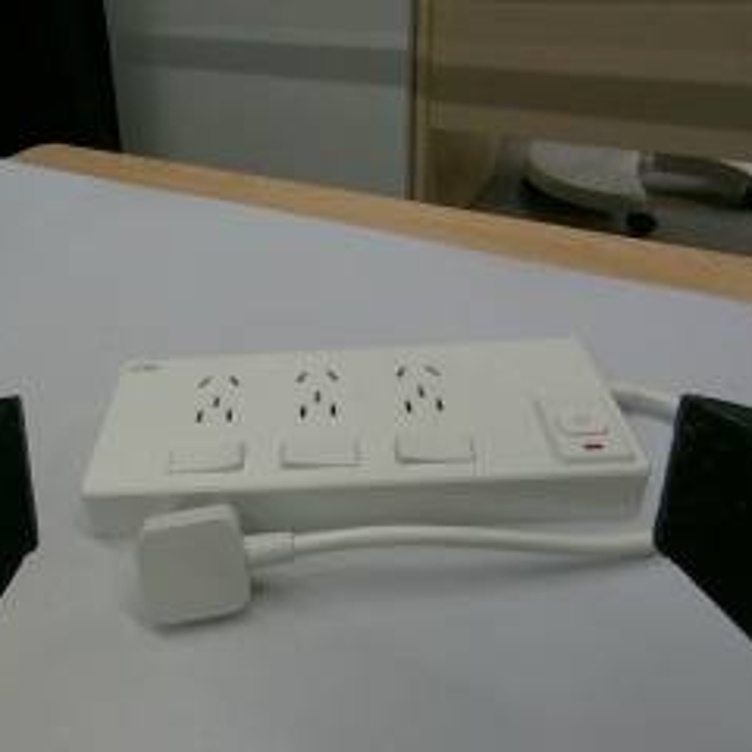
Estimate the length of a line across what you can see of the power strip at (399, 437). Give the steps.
Actual span ~ 20.9 cm
Edge pixels: (96, 452), (625, 427)
Apparent span = sqrt((625 - 96)**2 + (452 - 427)**2) = 530 px
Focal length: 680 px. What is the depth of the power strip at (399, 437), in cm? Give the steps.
Depth = focal length * actual span / apparent span = 680 * 20.9 / 530 = 26.8 cm
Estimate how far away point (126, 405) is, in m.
0.30
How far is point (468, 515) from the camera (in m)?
0.26
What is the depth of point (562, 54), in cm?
129.7
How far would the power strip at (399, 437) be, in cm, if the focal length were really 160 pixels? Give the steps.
Depth = focal length * actual span / apparent span = 160 * 20.9 / 530 = 6.3 cm
